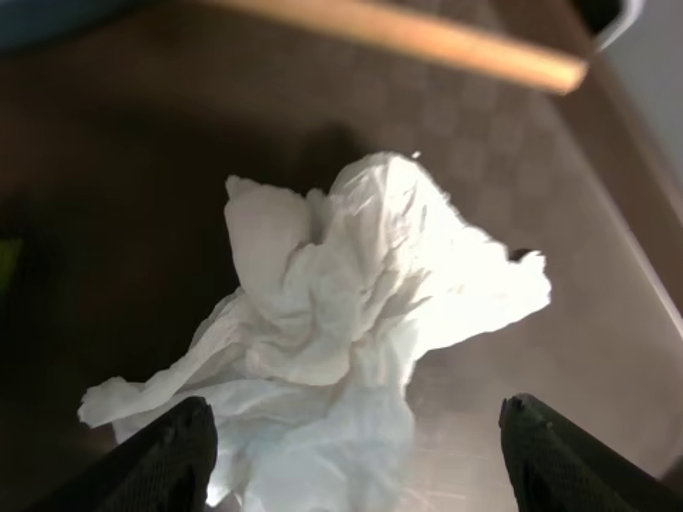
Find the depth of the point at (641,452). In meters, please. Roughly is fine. 0.16 m
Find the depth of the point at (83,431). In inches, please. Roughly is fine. 5 in
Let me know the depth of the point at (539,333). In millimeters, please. 153 mm
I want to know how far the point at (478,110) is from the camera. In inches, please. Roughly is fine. 6 in
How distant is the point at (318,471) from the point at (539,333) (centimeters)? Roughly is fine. 9 cm
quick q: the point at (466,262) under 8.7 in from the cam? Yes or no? yes
